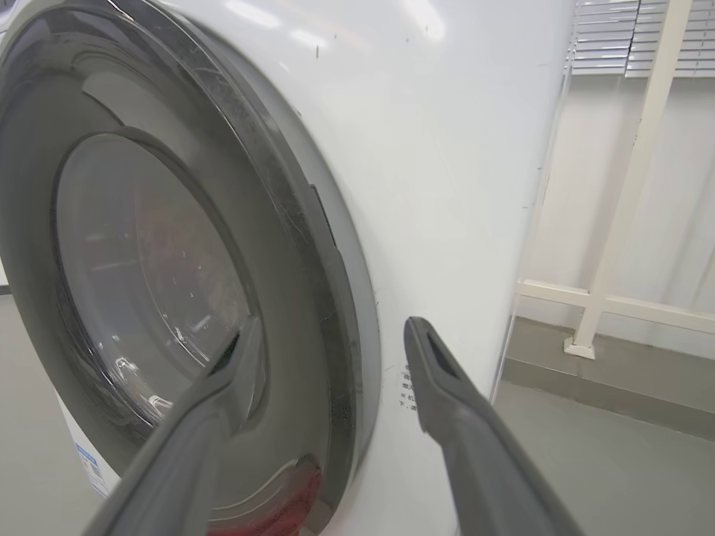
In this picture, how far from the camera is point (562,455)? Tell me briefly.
The distance between the lens and point (562,455) is 80.2cm.
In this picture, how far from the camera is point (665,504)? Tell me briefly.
The distance between the lens and point (665,504) is 69.6cm.
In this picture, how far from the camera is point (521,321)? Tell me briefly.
The distance between the lens and point (521,321) is 123.0cm.
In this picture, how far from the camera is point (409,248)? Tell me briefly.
The distance between the lens and point (409,248) is 20.2cm.
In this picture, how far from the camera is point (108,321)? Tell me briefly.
The distance between the lens and point (108,321) is 38.9cm.
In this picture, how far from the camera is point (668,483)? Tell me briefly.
The distance between the lens and point (668,483) is 74.7cm.
